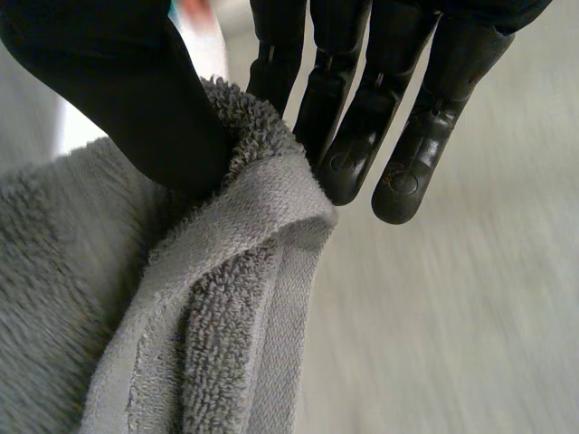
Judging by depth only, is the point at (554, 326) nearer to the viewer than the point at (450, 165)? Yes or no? yes
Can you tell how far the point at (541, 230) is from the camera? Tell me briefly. Looks like 54.3 cm.
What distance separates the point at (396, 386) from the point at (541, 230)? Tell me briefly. Roughly 32.5 cm.
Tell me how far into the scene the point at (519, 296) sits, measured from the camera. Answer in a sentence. I'd estimate 51.9 cm.
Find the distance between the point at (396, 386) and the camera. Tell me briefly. Maybe 52.1 cm.
